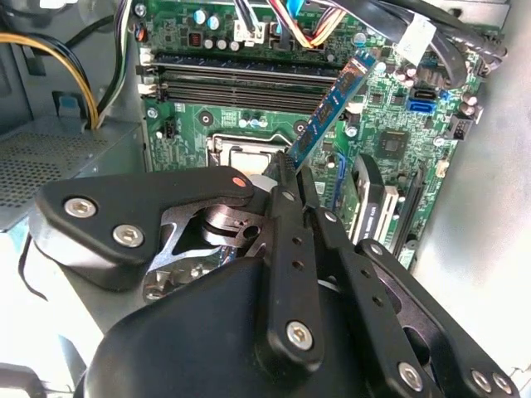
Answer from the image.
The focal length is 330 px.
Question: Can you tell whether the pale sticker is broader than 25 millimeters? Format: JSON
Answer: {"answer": false}

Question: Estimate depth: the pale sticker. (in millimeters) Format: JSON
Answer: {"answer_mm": 155}

